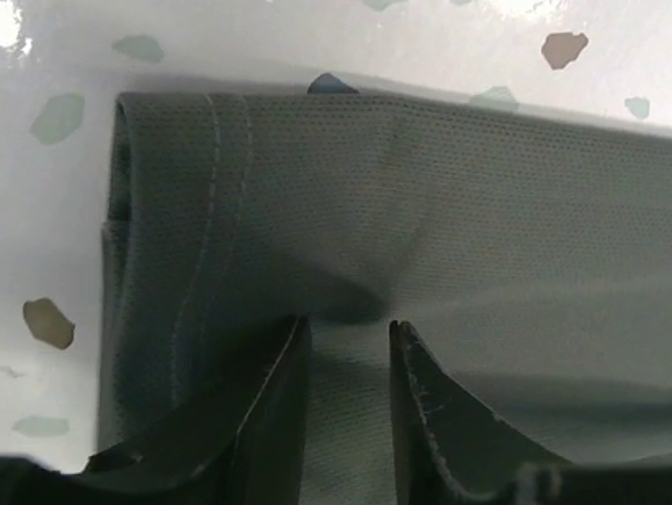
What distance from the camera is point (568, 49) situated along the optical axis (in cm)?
13.6

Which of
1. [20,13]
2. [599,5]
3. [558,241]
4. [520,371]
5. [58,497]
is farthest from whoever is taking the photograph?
[520,371]

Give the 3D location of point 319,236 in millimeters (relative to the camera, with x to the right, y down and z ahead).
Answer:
(-3, -4, 140)

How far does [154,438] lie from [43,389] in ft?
0.26

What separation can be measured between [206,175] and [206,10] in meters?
0.03

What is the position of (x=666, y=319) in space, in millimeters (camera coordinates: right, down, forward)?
(102, 21, 189)

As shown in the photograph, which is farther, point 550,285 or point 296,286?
point 550,285

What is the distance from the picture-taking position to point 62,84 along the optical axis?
0.12m

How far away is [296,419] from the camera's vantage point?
129 mm

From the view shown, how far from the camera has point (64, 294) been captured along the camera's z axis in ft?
0.45

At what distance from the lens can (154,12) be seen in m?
0.11

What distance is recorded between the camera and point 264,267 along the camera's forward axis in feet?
0.46

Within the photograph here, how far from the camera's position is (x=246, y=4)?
0.12 m

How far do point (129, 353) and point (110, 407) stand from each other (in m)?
0.02

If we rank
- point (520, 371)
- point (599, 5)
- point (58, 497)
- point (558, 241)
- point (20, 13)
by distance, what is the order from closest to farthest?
1. point (58, 497)
2. point (20, 13)
3. point (599, 5)
4. point (558, 241)
5. point (520, 371)

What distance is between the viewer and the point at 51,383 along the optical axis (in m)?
0.15

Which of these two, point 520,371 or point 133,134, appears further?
point 520,371

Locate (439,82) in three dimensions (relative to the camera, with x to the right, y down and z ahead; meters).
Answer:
(0.022, -0.036, 0.133)

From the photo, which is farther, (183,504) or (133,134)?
(133,134)

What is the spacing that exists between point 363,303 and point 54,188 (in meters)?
0.07

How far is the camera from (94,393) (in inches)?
5.99

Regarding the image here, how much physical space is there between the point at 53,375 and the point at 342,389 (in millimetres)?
67

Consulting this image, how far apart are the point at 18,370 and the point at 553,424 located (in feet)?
0.48
